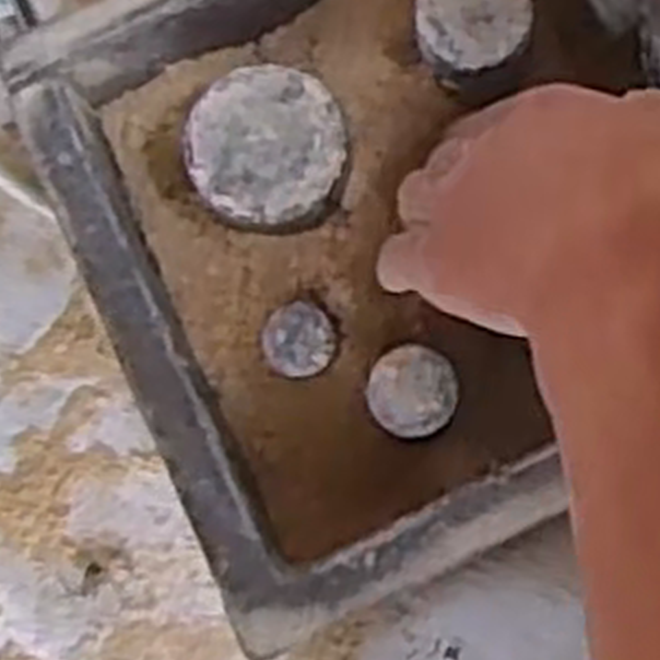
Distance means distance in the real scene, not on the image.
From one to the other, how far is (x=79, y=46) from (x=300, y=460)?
0.170 meters

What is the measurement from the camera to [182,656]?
0.590 metres

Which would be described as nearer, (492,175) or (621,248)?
(621,248)

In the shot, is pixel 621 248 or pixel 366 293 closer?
pixel 621 248

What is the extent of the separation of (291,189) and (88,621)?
0.686 ft

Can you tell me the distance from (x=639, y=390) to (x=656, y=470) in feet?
0.073

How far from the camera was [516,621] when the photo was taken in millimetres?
565

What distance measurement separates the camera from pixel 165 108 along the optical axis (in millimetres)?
541

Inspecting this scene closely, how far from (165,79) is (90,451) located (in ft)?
0.543

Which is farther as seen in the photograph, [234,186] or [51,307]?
[51,307]

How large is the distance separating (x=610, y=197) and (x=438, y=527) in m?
0.150

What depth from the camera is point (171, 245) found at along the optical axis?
52.1 centimetres

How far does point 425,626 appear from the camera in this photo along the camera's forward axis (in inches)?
22.75

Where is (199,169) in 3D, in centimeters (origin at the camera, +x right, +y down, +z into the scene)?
(-4.6, -5.7, 49.2)

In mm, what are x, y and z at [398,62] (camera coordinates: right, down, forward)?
(26, -103, 522)

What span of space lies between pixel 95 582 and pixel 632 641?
350mm

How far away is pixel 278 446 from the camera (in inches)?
19.93

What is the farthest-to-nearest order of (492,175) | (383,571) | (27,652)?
1. (27,652)
2. (383,571)
3. (492,175)

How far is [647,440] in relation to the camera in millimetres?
308

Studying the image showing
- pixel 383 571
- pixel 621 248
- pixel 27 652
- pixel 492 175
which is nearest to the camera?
pixel 621 248

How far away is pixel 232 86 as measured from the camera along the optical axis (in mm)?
497

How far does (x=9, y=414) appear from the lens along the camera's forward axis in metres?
0.602

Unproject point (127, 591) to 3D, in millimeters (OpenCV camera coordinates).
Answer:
(-83, 107, 592)
